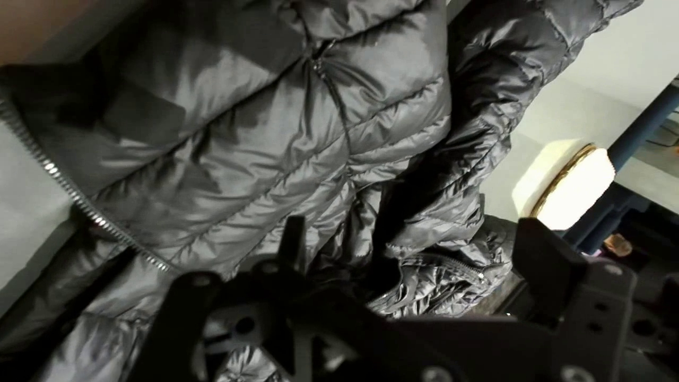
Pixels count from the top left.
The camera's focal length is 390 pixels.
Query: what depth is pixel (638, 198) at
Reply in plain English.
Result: Pixel (638, 198) sits about 5.181 metres away.
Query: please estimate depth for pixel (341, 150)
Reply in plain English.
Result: It's roughly 0.240 metres from the lens.
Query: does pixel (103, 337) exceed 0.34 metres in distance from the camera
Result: no
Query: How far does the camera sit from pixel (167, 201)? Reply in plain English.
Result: The camera is 0.196 metres from pixel (167, 201).
